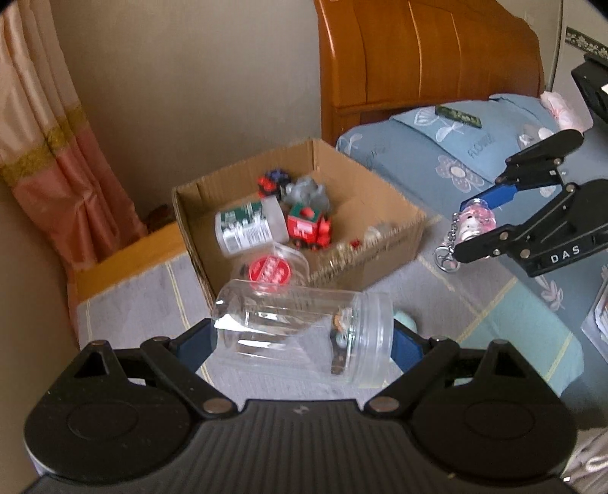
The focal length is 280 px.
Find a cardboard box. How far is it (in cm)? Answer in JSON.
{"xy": [364, 201], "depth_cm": 39.8}
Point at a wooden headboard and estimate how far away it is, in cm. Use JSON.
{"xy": [391, 57], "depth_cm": 71.6}
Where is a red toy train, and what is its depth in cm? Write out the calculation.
Pixel: (309, 227)
Edges: (287, 226), (330, 227)
Apparent size = √((330 − 287)² + (227 − 226)²) = 43 px
Actual size ≈ 5.0 cm
Distance from the camera = focal length × actual size / apparent size = 280 × 5.0 / 43 = 32.6 cm
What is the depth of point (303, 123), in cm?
96.6
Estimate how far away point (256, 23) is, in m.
0.634
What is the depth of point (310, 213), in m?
0.325
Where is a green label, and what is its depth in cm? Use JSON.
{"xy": [450, 114], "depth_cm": 72.3}
